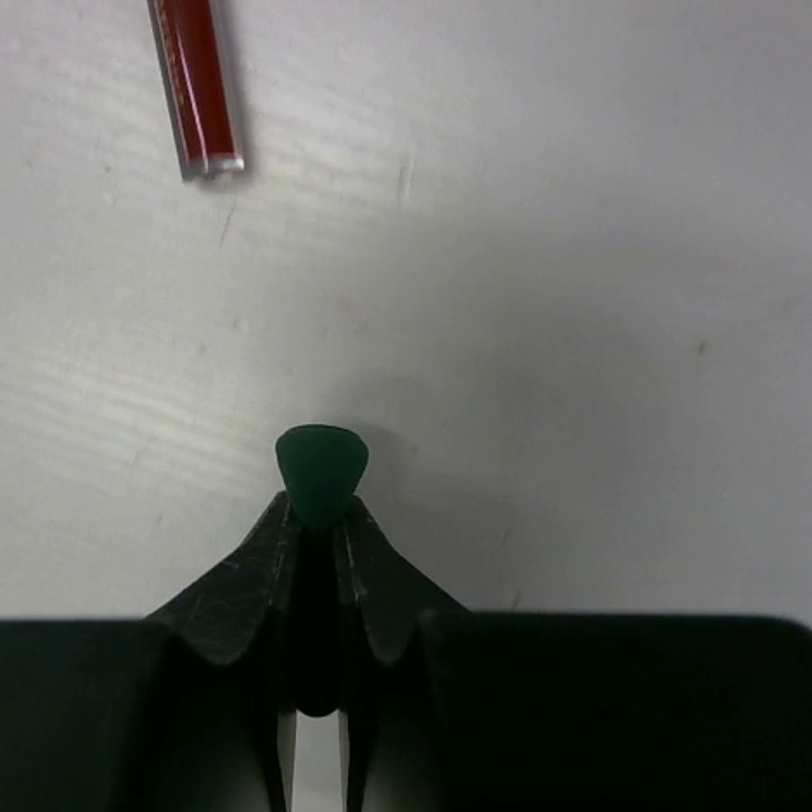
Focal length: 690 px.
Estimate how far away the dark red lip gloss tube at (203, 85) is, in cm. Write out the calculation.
True span ≈ 1.2 cm
Opposite edges: (167, 91), (227, 82)
Span in the image = sqrt((227 - 167)^2 + (91 - 82)^2) = 61 px
Distance from the camera = focal length * true span / span in the image = 690 * 1.2 / 61 = 13.6 cm
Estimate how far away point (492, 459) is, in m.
0.15
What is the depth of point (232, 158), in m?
0.14
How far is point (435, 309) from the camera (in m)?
0.14
